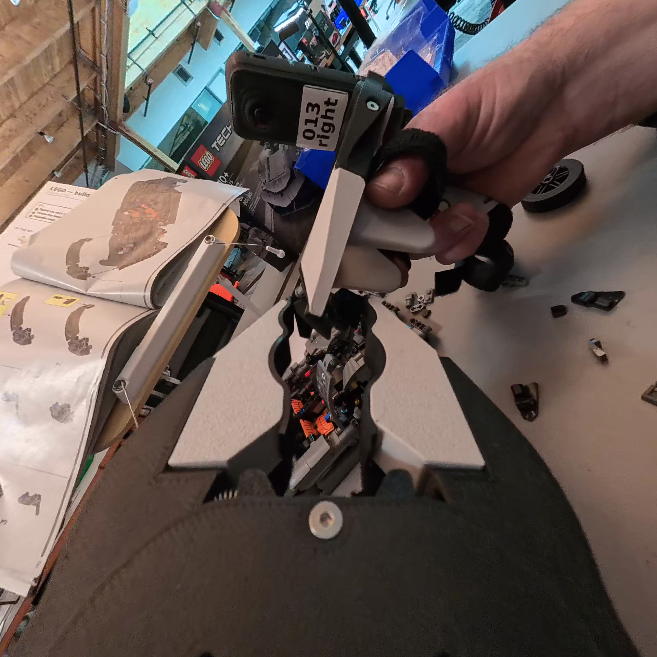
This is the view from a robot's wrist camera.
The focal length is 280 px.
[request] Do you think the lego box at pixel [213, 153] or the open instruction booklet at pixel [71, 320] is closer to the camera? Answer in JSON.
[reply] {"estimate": "open instruction booklet"}
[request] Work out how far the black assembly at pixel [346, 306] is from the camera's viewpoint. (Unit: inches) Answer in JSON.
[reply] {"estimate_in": 5.1}
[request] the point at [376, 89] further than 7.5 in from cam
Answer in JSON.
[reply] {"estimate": false}
